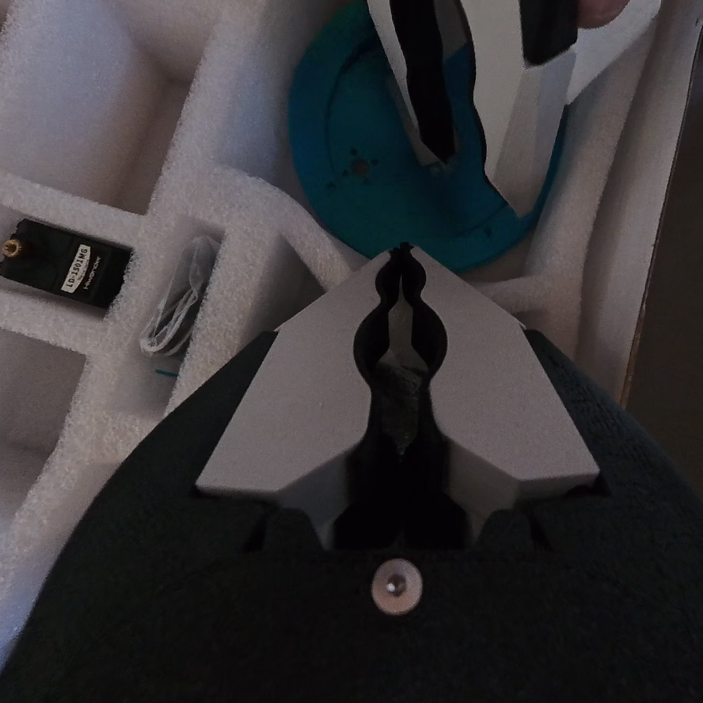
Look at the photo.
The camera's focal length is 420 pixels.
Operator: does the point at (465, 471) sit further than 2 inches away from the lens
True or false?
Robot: true
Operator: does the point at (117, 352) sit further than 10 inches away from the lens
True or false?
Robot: false
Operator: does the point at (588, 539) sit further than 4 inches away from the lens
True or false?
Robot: false
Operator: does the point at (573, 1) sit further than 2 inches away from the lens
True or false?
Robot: true
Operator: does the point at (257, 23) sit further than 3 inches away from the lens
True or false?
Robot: true
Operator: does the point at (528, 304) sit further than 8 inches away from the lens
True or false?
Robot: false
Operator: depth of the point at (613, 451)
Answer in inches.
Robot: about 2.7 inches
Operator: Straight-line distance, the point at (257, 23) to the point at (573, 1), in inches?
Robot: about 4.0 inches
